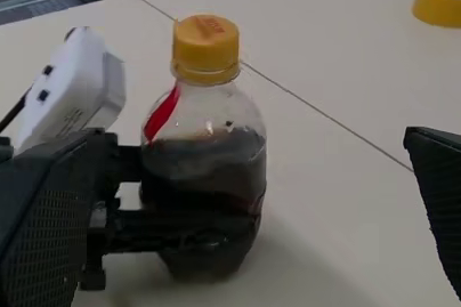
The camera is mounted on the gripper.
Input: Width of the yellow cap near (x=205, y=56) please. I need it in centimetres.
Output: 2.8
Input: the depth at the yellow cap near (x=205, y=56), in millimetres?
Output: 189
